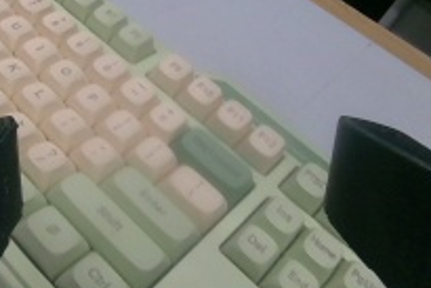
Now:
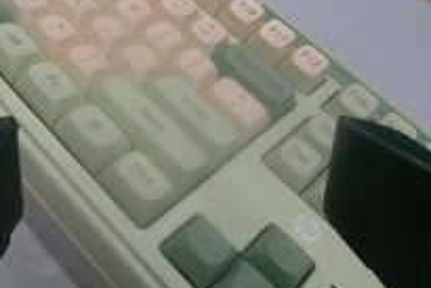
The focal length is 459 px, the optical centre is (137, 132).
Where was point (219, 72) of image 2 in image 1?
[177, 160]
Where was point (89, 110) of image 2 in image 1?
[47, 213]
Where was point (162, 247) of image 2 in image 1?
out of view
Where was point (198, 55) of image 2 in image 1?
[156, 143]
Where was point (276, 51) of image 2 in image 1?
[234, 132]
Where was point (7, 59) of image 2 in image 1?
out of view
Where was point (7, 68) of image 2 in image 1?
out of view
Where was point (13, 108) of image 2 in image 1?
out of view
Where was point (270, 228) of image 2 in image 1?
out of view
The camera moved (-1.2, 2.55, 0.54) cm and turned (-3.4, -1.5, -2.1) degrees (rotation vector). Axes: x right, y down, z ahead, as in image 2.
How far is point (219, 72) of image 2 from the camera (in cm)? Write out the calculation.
Same point in image 1: (177, 160)
Lens distortion: small
With the camera's turn undone = (177, 160) rotated by (3.4, 1.5, 2.1) degrees = (188, 134)
Disparity in y = 134 - 72 = 62 px
Pixels from centre = 134 - 132 = 2 px
Depth = (focal length * move down - pixels from centre * move ahead) / disparity = (459 * 2.55 - 2 * 0.54) / 62 = (1170.45 - 1.08) / 62 = 1169.37 / 62 = 18.9 cm
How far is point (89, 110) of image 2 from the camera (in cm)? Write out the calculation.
Same point in image 1: (47, 213)
Lens distortion: small
With the camera's turn undone = (47, 213) rotated by (3.4, 1.5, 2.1) degrees = (58, 182)
Disparity in y = 182 - 110 = 72 px
Pixels from centre = 182 - 132 = 50 px
Depth = (focal length * move down - pixels from centre * move ahead) / disparity = (459 * 2.55 - 50 * 0.54) / 72 = (1170.45 - 27) / 72 = 1143.45 / 72 = 15.9 cm
